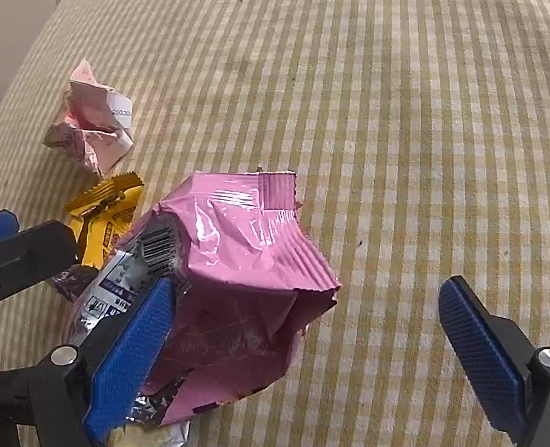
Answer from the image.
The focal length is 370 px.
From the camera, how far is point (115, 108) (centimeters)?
19
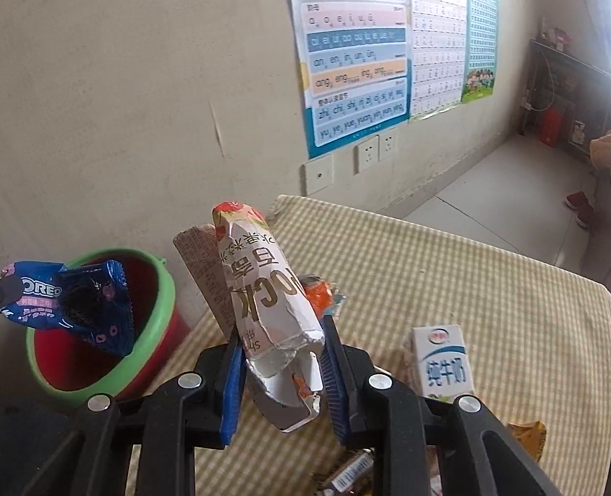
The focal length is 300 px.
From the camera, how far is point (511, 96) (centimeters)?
133
